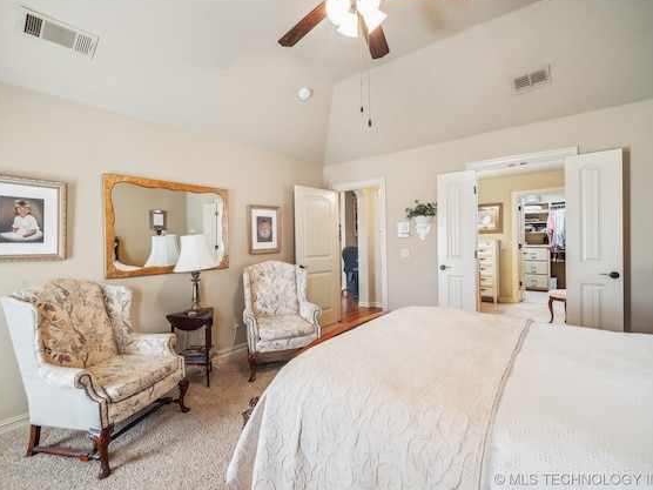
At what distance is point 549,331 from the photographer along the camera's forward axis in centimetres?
169

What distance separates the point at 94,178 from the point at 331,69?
2.49 meters

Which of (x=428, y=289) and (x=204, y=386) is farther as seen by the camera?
(x=428, y=289)

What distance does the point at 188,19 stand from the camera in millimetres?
2278

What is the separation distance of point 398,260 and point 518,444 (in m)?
3.29

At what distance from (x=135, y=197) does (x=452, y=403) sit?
9.67 ft

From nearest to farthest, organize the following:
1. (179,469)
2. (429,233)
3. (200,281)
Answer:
(179,469), (200,281), (429,233)

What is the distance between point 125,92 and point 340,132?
7.92 ft

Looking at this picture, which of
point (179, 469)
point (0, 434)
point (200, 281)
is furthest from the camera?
point (200, 281)

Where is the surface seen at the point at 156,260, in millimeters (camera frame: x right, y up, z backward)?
(-1633, -146, -2878)

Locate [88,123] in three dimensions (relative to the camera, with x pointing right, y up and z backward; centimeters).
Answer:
(-197, 100, -248)

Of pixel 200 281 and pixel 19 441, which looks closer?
pixel 19 441

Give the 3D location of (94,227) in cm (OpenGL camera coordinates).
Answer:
(-194, 15, -251)

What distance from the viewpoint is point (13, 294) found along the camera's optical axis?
1958mm

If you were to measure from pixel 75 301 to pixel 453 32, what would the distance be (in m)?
3.75

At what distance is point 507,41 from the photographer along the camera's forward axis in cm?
251

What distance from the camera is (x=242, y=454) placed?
127 cm

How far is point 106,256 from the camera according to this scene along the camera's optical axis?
101 inches

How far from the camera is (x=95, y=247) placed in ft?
8.24

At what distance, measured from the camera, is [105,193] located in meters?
2.54

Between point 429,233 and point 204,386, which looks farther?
point 429,233

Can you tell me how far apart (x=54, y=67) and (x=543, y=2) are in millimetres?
3731

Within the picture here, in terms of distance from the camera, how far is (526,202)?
6931mm
